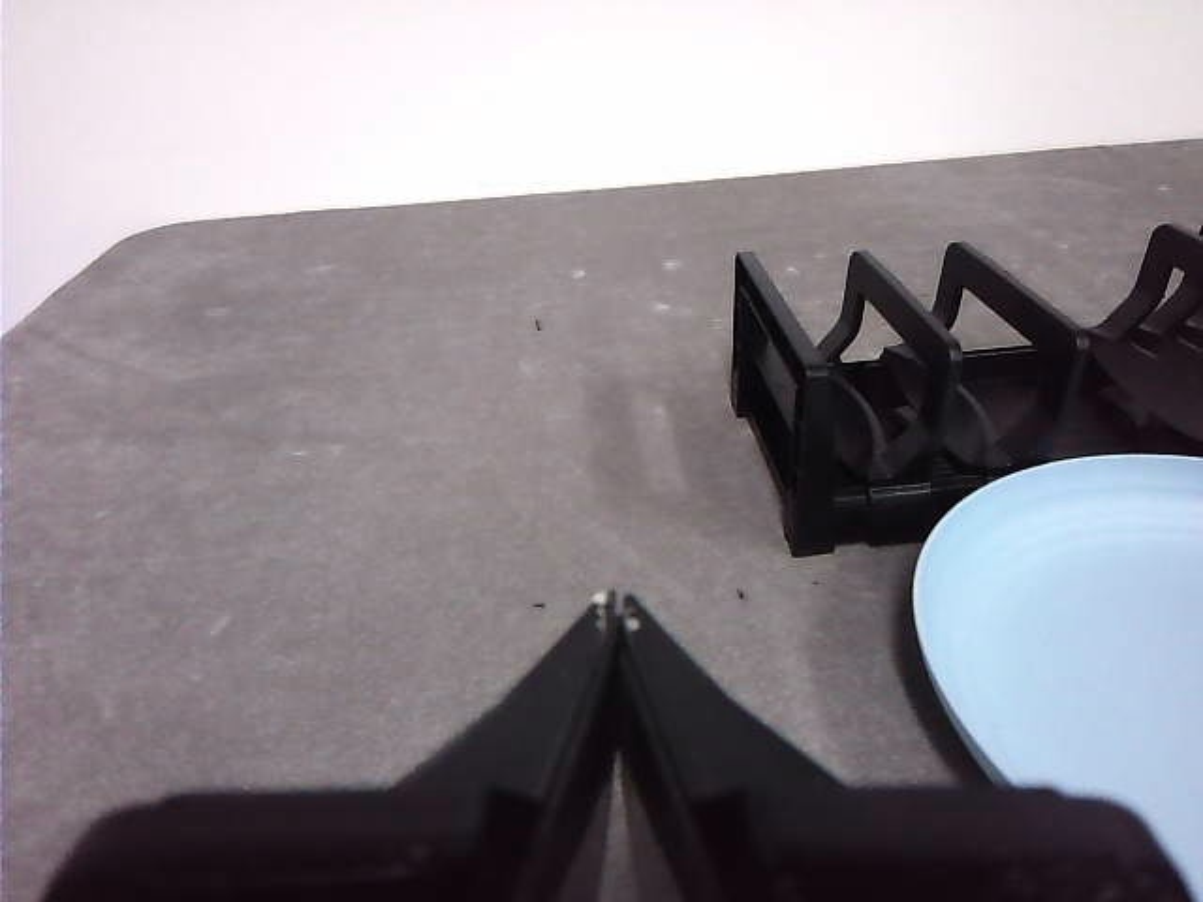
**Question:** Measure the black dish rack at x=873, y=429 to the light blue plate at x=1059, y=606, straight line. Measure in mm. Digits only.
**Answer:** 91

